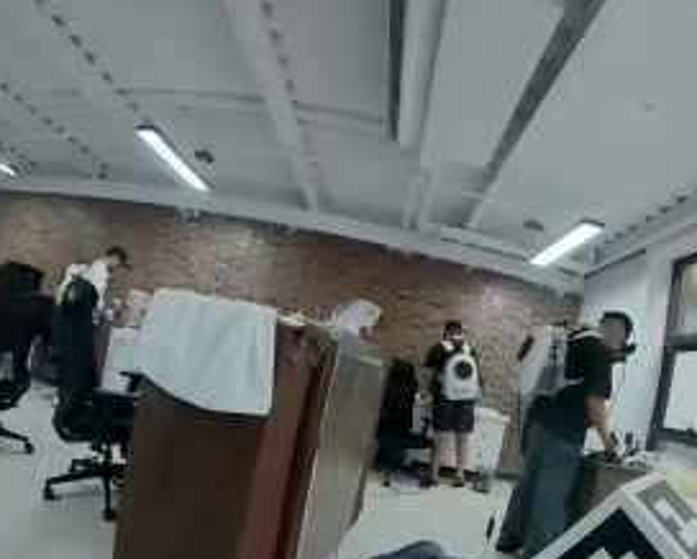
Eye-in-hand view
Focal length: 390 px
hey which is further back, pixel [585, 196] or pixel [83, 342] pixel [585, 196]
How far back from the lens is pixel [600, 75], in meters? Just the number. 1.9
Compute the depth of pixel [493, 119] in camera coordinates. Answer in meters. Just the number. 2.2
Camera-to-pixel [631, 306] range, in meters? Just the number. 3.2
What distance is there between pixel [600, 75] and pixel [429, 432], in meters? Just the number. 3.2
Between pixel [631, 96] and pixel [429, 432], which is nearer the lens? pixel [631, 96]
